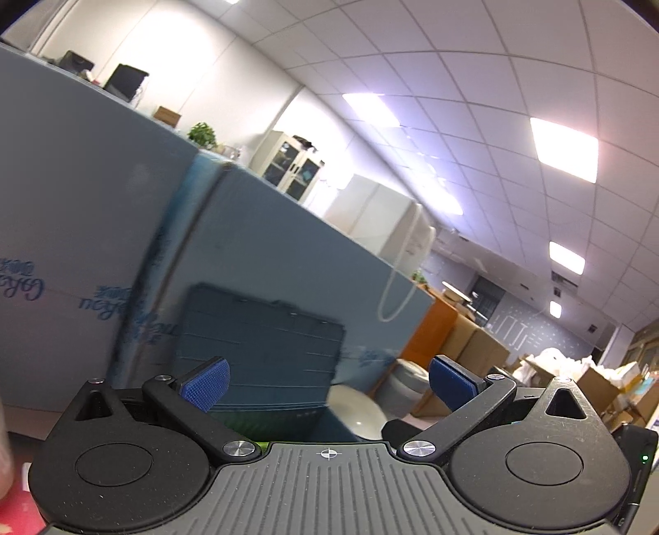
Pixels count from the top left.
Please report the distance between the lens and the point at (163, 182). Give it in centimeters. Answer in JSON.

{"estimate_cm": 18.1}

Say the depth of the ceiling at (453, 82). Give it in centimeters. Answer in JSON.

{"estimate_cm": 195.3}

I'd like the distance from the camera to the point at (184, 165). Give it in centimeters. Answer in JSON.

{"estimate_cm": 18.6}

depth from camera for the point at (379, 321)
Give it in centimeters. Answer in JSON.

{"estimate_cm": 43.2}

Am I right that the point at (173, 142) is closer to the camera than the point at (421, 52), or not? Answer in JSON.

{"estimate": true}

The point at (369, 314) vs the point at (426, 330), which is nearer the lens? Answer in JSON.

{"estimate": "point at (369, 314)"}

